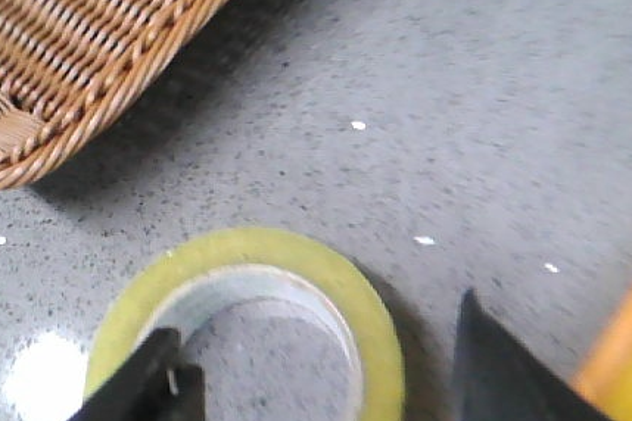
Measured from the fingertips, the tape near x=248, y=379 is 188 millimetres away.
